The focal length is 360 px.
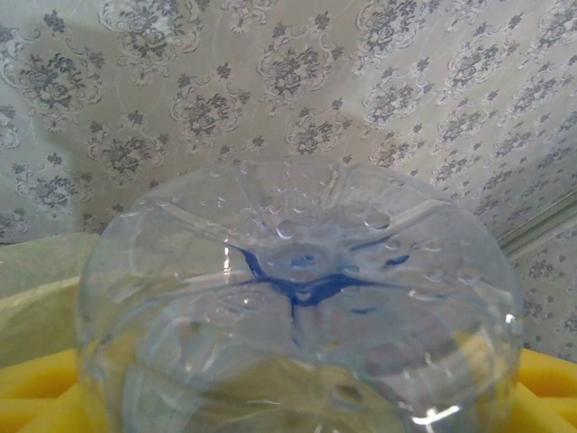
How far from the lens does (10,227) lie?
373 millimetres

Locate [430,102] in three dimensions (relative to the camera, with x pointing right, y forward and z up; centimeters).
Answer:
(14.7, 37.5, 12.2)

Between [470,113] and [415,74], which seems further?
[470,113]

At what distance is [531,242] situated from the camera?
0.74 m

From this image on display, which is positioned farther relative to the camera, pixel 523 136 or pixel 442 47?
pixel 523 136

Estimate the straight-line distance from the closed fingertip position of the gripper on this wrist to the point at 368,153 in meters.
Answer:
0.36

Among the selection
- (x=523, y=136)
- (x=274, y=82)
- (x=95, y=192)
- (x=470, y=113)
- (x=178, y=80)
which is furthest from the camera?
(x=523, y=136)

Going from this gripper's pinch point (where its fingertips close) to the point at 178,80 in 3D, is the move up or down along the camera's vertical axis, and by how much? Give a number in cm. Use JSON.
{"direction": "up", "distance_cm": 14.5}

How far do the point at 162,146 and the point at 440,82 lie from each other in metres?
0.28

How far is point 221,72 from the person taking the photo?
0.947 feet

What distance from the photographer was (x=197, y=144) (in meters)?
0.34

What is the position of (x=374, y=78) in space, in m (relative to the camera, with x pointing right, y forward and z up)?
(0.077, 0.332, 0.130)

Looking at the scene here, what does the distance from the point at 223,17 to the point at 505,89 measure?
1.037ft

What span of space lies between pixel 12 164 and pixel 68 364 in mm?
323

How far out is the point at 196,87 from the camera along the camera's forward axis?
295 millimetres

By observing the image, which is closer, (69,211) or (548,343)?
(69,211)

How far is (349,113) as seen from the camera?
1.182 feet

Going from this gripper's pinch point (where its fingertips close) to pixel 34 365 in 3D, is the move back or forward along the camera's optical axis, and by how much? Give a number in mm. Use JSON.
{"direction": "back", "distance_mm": 23}

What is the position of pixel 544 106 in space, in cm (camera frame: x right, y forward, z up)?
(31.0, 43.0, 13.5)

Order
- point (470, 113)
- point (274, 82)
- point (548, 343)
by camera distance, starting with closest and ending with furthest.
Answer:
point (274, 82), point (470, 113), point (548, 343)

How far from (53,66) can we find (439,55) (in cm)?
32.1

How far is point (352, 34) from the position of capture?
290 millimetres

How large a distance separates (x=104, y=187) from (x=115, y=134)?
73 mm

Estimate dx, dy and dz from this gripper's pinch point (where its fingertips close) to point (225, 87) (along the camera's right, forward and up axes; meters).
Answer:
(-0.059, 0.209, 0.145)

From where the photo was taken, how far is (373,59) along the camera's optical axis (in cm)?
31.4

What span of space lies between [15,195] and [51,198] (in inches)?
1.15

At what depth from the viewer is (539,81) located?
0.39m
